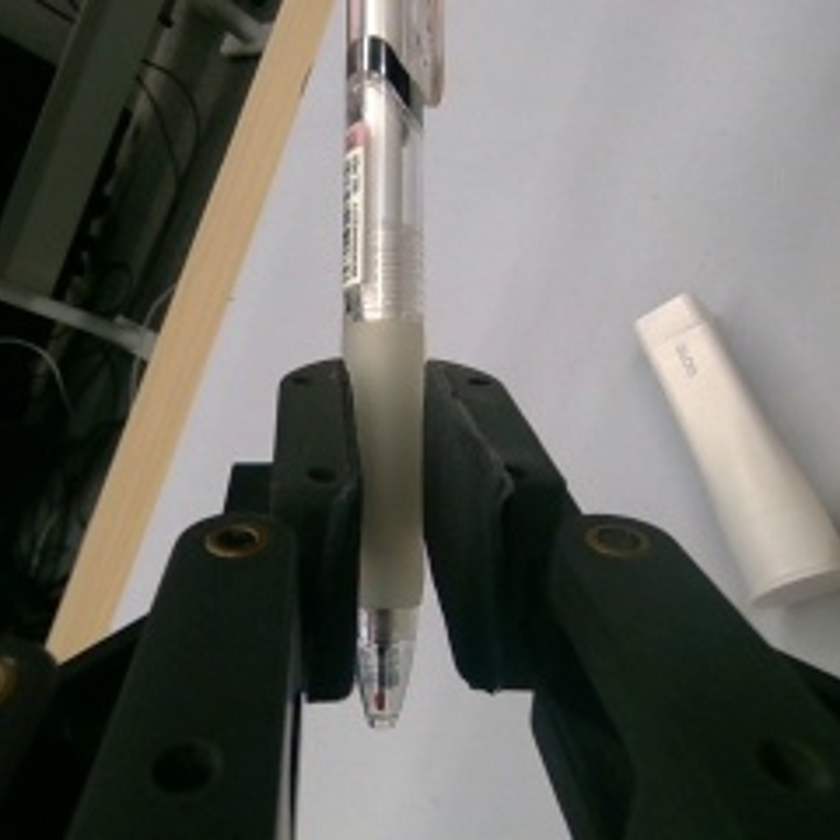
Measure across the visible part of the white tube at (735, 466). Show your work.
Physical span: about 8.8 cm
Opposite edges: (644, 320), (814, 594)
Span in the image = sqrt((814 - 644)^2 + (594 - 320)^2) = 322 px
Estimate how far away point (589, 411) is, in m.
0.257
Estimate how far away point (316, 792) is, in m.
0.297
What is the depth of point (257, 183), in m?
0.468
